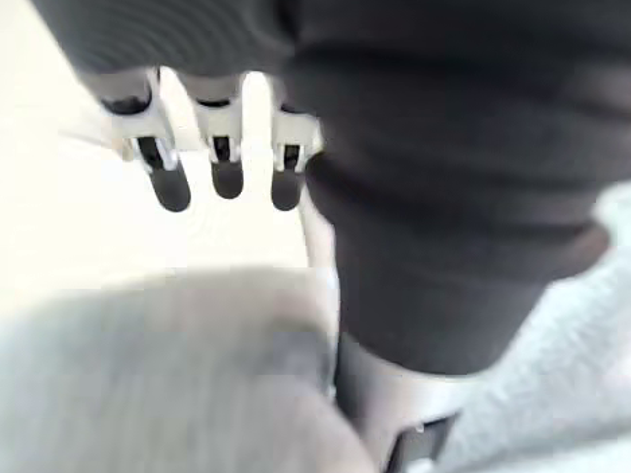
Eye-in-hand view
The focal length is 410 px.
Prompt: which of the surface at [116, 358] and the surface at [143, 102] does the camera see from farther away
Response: The surface at [143, 102] is deeper.

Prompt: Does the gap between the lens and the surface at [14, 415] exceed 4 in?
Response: nope

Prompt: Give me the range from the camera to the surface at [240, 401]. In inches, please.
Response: It's roughly 2.8 in from the lens.

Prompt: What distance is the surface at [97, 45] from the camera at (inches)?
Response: Looks like 2.4 in.

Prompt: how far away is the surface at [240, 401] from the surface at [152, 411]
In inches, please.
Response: It comes to 0.6 in.

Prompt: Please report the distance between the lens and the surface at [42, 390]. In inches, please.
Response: Somewhere near 2.6 in.

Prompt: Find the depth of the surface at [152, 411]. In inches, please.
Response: Looks like 2.6 in.

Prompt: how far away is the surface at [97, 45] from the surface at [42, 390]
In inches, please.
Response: About 2.3 in apart.

